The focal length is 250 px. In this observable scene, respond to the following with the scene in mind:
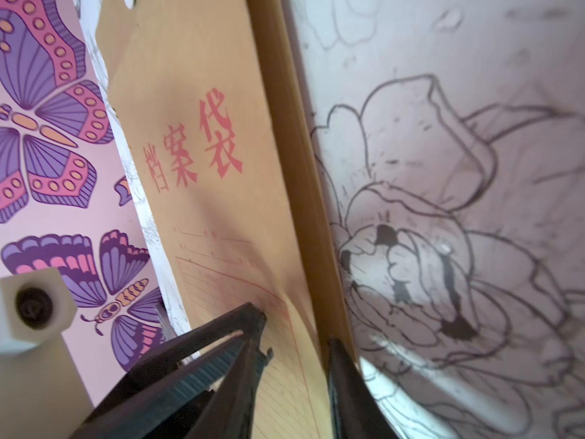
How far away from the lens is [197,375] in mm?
119

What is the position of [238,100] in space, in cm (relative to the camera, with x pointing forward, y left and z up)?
(9.3, 2.0, 4.2)

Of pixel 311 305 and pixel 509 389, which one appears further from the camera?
pixel 311 305

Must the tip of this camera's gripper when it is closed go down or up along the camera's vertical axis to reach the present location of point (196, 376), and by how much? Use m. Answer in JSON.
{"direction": "down", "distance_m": 0.021}

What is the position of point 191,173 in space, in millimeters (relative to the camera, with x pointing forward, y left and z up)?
(149, 62, 26)

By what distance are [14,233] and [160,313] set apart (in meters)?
0.236

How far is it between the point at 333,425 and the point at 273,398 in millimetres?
97

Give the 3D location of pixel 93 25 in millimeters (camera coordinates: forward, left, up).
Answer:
(225, 185, 168)

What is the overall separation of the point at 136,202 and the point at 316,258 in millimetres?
307

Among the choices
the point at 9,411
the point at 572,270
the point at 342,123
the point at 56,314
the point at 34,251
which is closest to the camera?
the point at 572,270

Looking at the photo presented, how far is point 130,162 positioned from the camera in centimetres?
27.9

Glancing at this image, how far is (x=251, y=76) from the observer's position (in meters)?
0.085

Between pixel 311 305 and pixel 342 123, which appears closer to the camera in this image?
pixel 342 123

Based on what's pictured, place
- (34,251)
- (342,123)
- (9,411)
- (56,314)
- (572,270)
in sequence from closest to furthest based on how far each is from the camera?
(572,270) → (342,123) → (9,411) → (56,314) → (34,251)

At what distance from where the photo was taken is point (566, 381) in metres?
0.053

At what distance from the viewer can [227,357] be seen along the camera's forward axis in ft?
0.405

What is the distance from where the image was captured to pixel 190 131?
131mm

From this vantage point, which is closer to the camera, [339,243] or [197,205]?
[339,243]

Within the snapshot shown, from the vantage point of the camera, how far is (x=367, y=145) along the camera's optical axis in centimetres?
6.9

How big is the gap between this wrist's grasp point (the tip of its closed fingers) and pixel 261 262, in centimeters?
4.2

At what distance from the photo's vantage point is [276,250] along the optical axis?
10.9 cm

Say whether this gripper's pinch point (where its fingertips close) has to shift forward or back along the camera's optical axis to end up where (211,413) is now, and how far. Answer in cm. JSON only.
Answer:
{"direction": "back", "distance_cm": 3.2}

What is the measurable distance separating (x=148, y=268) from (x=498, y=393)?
0.504 meters

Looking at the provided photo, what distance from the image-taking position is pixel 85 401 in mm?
129

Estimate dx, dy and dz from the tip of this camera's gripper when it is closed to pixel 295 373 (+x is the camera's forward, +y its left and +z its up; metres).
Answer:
(0.037, -0.002, -0.027)

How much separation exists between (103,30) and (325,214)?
250mm

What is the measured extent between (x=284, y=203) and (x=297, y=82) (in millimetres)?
39
